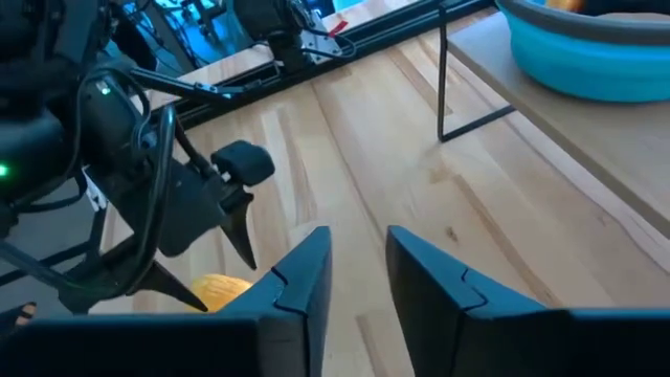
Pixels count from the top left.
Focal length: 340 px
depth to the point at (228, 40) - 253.0 cm.
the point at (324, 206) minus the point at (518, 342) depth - 38.8 cm.
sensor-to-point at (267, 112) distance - 57.4 cm.
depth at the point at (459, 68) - 52.0 cm.
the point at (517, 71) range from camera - 28.0 cm.
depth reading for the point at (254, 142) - 53.6 cm.
